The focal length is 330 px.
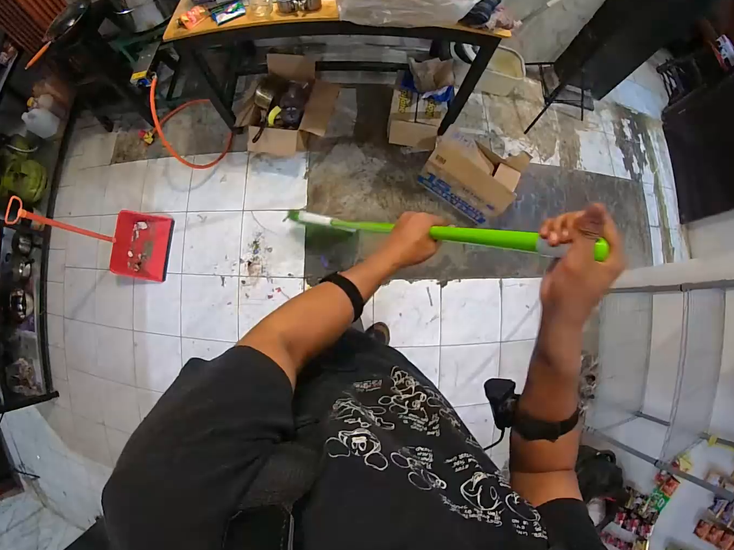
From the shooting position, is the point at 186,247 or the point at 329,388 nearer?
the point at 329,388

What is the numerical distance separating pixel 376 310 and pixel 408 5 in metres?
1.17

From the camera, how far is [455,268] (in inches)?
58.47

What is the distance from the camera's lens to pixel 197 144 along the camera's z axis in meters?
1.41

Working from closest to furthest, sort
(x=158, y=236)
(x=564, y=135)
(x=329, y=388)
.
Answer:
(x=329, y=388)
(x=158, y=236)
(x=564, y=135)

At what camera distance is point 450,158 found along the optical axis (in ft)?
3.89

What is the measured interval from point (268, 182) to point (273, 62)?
549 millimetres

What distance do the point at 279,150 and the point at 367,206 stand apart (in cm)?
48.3

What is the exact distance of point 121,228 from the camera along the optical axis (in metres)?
1.31

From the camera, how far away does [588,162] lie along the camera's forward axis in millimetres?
1579

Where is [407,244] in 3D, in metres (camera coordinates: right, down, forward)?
(0.063, -0.047, 0.520)

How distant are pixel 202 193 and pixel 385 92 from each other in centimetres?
105.2

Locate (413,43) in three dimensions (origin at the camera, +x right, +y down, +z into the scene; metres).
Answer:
(0.289, -1.389, 1.649)

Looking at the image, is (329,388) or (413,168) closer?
(329,388)

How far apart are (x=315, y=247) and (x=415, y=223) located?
96.6 centimetres

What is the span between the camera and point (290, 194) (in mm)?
1437

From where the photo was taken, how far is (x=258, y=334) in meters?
0.36

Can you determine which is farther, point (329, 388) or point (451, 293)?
point (451, 293)

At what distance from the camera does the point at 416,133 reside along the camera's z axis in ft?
4.41

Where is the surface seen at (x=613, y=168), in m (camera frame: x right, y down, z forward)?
(1.553, -0.630, 1.583)

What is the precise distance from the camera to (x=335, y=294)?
0.44 metres

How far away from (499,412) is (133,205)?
5.811 ft

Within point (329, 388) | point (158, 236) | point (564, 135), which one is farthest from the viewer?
point (564, 135)
